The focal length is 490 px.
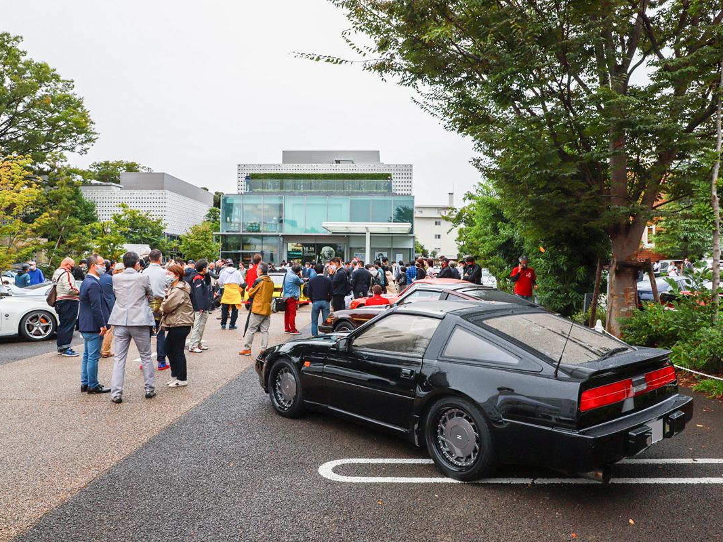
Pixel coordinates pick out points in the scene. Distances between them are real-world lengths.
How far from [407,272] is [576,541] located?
20.0 m

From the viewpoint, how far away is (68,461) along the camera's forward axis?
4.08m

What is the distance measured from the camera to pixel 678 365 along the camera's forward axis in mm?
7015

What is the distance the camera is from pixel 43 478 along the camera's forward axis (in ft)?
12.3

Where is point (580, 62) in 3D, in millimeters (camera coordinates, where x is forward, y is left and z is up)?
(8123, -3596, 3427)

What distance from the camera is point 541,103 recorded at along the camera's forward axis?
8517mm

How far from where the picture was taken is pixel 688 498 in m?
3.50

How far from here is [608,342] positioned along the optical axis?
424 cm

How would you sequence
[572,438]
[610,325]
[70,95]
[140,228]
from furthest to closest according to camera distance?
[140,228] > [70,95] > [610,325] > [572,438]

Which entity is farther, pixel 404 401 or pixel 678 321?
pixel 678 321

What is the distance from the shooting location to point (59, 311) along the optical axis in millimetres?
8695

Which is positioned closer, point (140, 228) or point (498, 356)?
point (498, 356)

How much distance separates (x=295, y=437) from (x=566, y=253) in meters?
9.95

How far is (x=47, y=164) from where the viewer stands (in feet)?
120

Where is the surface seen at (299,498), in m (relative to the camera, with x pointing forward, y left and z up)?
(3.45, 0.44, -1.62)

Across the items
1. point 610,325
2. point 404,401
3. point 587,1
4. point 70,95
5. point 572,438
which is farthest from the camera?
point 70,95

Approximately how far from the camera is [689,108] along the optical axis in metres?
8.18

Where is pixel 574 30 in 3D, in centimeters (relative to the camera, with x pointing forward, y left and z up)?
(821, -353, 399)

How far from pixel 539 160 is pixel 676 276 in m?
14.1

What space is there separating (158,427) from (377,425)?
92.2 inches

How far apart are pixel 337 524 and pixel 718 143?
7.66 m

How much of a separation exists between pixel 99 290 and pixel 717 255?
8743 mm

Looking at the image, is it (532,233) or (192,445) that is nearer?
(192,445)
